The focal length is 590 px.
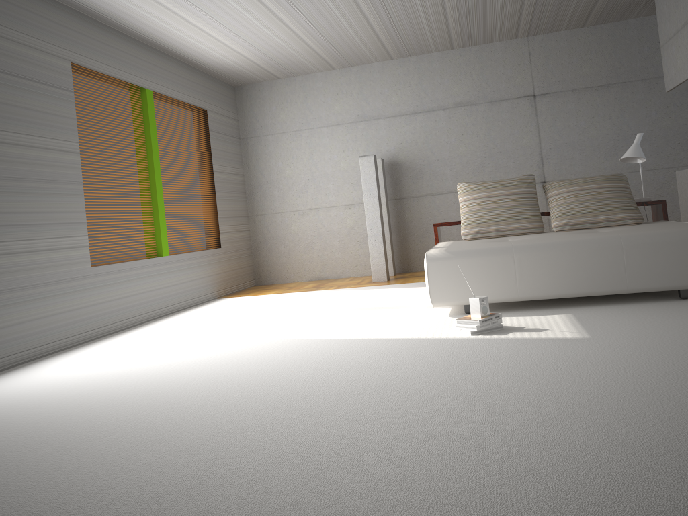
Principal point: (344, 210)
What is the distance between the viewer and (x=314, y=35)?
23.8 feet

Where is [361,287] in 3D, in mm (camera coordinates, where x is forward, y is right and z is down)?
(7458, 215, 964)

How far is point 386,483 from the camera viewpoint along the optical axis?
6.08ft

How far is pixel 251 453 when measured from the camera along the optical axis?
223 centimetres

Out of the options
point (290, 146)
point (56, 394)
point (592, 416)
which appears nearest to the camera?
point (592, 416)

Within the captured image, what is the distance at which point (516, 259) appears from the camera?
4.53 m

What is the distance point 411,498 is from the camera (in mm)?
1734

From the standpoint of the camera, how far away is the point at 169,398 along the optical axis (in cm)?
314

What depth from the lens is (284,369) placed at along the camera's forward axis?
138 inches

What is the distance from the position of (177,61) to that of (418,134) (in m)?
3.49

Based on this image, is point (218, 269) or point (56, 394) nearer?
point (56, 394)

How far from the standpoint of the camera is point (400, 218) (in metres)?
8.75

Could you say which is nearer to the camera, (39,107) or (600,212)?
(39,107)

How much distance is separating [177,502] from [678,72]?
6.82 meters

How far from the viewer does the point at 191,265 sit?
24.2 ft

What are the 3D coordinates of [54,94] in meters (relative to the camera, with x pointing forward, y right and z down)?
(5.30, -2.58, -1.04)

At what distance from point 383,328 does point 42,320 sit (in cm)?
279

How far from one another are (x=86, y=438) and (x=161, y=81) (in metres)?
5.31

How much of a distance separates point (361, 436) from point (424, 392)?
1.88 feet

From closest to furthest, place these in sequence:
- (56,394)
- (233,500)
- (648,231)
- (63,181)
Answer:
(233,500) < (56,394) < (648,231) < (63,181)

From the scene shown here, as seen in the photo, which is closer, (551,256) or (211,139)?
(551,256)

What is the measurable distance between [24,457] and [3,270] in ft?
8.19

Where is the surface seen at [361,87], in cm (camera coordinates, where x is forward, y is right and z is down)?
(888, 26, -185)
